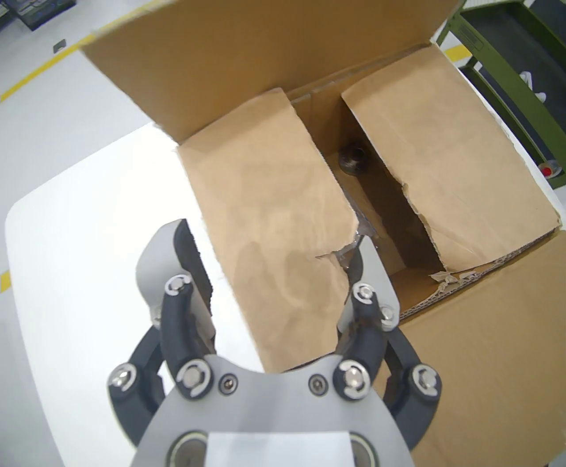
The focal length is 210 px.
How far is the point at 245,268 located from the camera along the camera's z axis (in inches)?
7.31

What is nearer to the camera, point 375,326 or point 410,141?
point 375,326

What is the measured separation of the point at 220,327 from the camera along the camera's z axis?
332mm

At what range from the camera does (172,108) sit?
6.96 inches

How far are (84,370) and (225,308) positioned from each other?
0.271m

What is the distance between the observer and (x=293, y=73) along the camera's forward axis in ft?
0.637

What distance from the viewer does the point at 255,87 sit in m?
0.194

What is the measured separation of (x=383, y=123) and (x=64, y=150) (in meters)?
1.700

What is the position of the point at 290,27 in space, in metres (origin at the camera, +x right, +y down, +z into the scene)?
(0.011, -0.154, 0.147)

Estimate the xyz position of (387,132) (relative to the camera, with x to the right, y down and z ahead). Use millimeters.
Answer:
(117, -109, 217)

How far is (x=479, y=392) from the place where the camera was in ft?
0.457

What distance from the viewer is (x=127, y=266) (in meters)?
0.360

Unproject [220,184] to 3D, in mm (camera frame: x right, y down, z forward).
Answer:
(-53, -49, 201)

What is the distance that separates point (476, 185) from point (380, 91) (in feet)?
0.458

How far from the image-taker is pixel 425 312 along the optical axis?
0.166 meters

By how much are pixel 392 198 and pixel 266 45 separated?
0.290 metres

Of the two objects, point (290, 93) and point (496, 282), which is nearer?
point (496, 282)

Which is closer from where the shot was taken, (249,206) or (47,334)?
(249,206)

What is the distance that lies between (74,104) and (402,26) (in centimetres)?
185.1

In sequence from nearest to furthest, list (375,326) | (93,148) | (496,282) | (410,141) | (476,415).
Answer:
1. (375,326)
2. (476,415)
3. (496,282)
4. (410,141)
5. (93,148)

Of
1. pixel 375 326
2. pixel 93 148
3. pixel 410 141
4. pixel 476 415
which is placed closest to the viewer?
pixel 375 326

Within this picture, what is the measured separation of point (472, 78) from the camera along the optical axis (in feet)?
2.983

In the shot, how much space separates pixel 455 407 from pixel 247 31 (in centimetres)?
30.7
